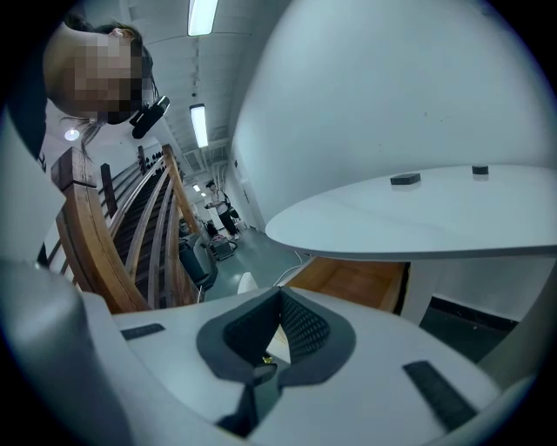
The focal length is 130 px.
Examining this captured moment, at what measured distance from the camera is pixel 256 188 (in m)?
2.338

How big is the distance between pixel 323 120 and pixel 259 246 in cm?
220.2

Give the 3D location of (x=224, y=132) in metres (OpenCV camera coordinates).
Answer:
(-1.286, -1.972, 2.468)

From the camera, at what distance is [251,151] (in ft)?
6.093

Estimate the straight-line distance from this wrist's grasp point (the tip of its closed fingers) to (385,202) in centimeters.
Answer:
24.4

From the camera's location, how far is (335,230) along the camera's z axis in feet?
0.599

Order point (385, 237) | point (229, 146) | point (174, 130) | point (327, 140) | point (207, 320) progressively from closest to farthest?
point (207, 320) < point (385, 237) < point (327, 140) < point (174, 130) < point (229, 146)

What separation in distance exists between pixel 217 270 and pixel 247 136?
2134 mm

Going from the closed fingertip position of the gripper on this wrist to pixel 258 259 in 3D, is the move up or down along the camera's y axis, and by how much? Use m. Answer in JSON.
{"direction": "down", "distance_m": 0.533}

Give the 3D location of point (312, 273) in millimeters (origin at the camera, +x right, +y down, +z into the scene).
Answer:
(82, 141, 342)

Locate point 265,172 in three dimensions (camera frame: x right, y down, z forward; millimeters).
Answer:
(-247, -687, 1756)

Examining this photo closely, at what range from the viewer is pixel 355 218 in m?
0.198

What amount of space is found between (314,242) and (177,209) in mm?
2361

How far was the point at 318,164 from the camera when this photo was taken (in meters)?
0.908

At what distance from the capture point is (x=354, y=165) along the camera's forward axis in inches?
26.41

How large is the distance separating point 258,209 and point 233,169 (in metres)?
1.432

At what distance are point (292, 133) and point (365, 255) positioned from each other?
115.1 centimetres

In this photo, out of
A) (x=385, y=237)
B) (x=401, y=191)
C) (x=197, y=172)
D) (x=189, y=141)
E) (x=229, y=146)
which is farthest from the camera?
(x=197, y=172)

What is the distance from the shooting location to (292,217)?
0.344 meters

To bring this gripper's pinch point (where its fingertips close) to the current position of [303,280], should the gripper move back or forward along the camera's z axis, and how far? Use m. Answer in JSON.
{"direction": "forward", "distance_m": 0.218}

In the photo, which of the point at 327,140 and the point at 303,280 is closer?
the point at 303,280

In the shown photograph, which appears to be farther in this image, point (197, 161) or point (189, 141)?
point (197, 161)

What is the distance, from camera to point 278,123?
41.78 inches

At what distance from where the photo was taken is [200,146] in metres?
2.205

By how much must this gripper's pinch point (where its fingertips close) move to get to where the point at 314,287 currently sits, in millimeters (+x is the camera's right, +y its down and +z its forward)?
(96, 131, 234)

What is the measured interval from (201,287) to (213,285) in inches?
7.85

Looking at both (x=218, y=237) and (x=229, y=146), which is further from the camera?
(x=229, y=146)
